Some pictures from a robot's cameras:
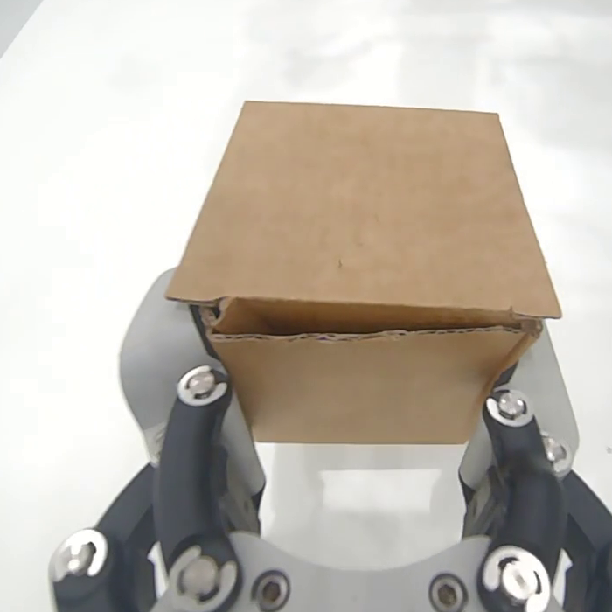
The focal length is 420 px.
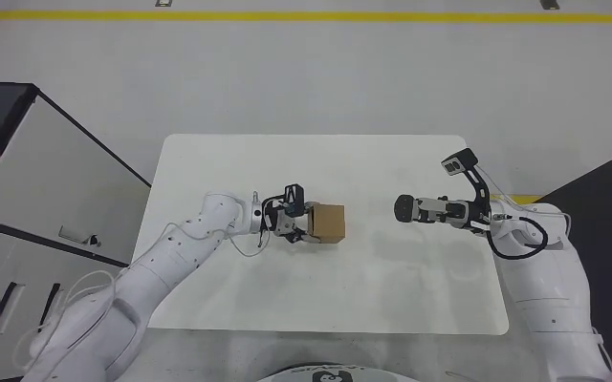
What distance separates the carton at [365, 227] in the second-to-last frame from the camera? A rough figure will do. 4 inches.
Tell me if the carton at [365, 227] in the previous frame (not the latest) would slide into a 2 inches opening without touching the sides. No.
